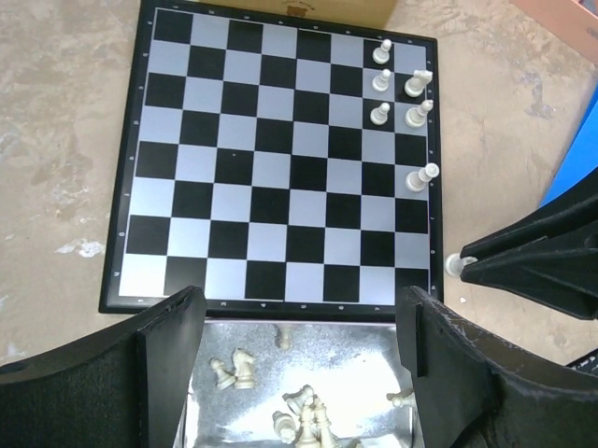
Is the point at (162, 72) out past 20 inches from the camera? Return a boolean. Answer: false
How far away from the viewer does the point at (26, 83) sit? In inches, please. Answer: 14.1 inches
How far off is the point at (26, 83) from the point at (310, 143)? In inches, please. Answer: 9.8 inches
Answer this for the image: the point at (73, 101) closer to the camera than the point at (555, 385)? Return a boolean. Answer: false
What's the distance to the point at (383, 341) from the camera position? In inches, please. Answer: 13.7 inches
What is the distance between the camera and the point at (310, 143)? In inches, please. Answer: 14.2 inches
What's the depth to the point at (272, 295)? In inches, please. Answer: 13.1 inches
